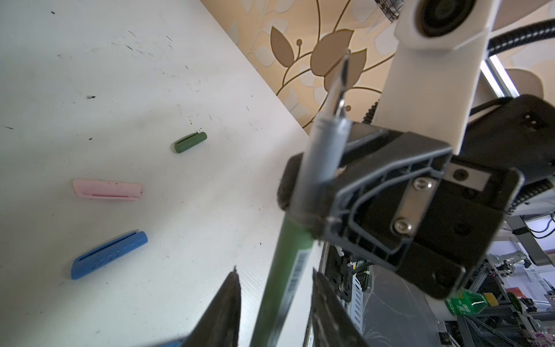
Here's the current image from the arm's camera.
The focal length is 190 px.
Would the pink cap at [107, 189] survive a crop that discards the right half of the image?
A: yes
B: no
A
Which thirds line could the pink cap at [107, 189] reach without crossing the centre of the frame: right or left?
A: right
B: left
B
Would at least one of these be false in the camera view: 'the green cap at [190, 142] is right of the gripper', 'the gripper is left of the green cap at [190, 142]'?
A: yes
B: no
A
If the robot kept only the left half of the image, would the blue cap at [109, 255] still be visible?
A: yes
B: no
A
